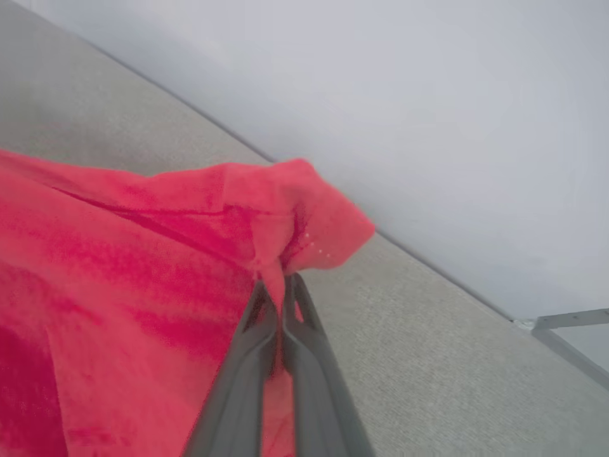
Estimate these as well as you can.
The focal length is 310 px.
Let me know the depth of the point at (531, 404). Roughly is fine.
31 centimeters.
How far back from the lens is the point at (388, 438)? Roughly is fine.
26 centimeters.
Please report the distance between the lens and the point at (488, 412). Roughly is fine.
29 centimeters.
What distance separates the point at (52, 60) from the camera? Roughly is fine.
32 centimeters.
